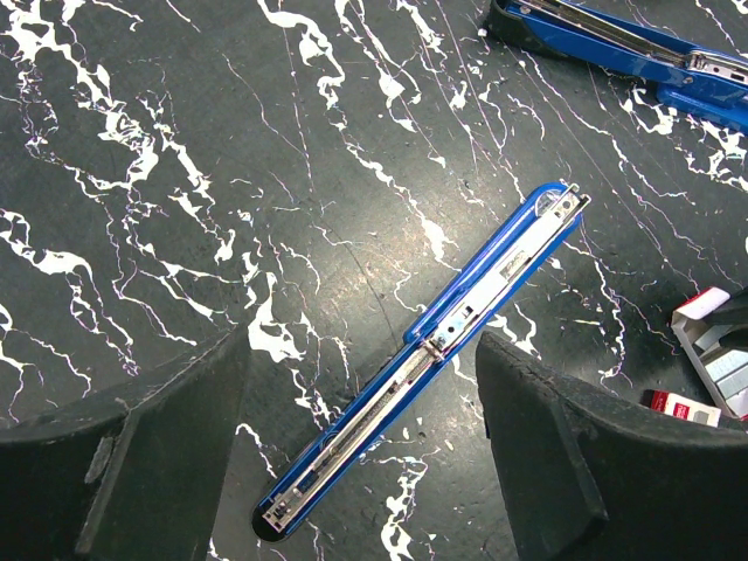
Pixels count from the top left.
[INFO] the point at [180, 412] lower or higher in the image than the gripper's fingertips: Lower
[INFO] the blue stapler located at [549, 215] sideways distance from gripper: Right: 11.6cm
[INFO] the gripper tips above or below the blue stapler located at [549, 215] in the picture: Below
